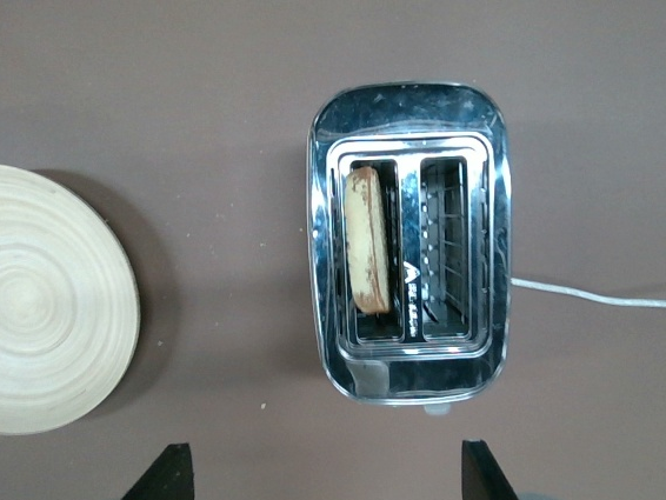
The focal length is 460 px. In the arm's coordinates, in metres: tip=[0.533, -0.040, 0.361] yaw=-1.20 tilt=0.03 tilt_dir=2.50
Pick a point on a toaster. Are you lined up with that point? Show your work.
Toaster: at (408, 167)
Spot straight below the gripper: (348, 327)
Gap right in the picture ≈ 0.047 m
Gap up in the picture ≈ 0.121 m
Picture right, in the arm's axes = (cos(yaw), sin(yaw)) = (cos(-1.20), sin(-1.20)) = (0.362, -0.932)
Picture up, in the arm's axes = (-sin(yaw), cos(yaw)) = (0.932, 0.362)
Move = gap right * picture right + gap up * picture up = 0.047 * (0.362, -0.932) + 0.121 * (0.932, 0.362) = (0.130, 0.000) m
New position = tip + move = (0.533, -0.040) + (0.130, 0.000) = (0.663, -0.040) m
Distance to move = sqrt(0.130^2 + 0.000^2) = 0.130 m
Lined up (within 0.02 m)? 0.130 >= 0.02, so no
